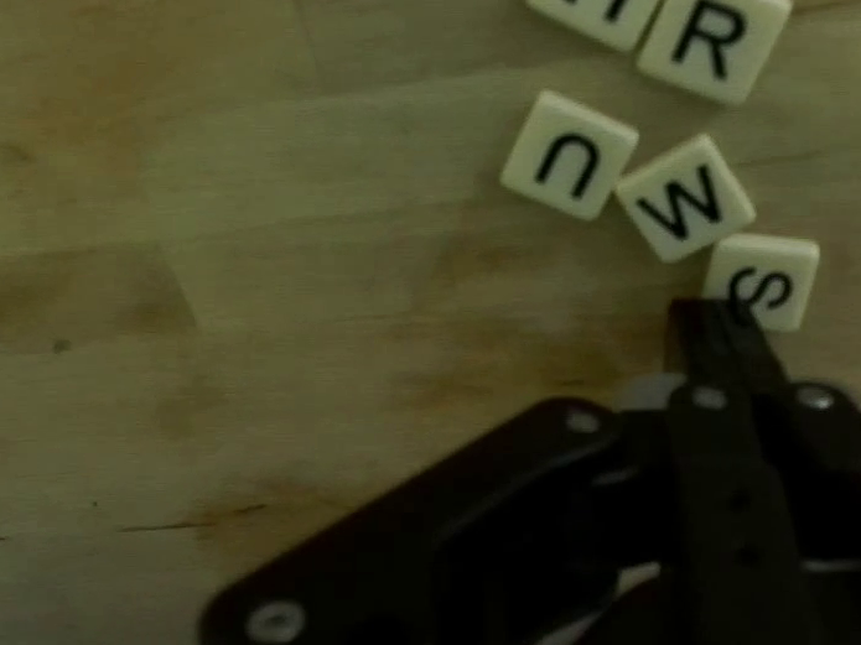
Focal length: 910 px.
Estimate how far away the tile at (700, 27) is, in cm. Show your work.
Real size ~ 1.9 cm
Edges: (661, 10), (768, 58)
Apparent size = sqrt((768 - 661)**2 + (58 - 10)**2) = 117 px
Depth = focal length * real size / apparent size = 910 * 1.9 / 117 = 14.8 cm
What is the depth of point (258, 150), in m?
0.166
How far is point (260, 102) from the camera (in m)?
0.160
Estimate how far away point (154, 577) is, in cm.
23.5
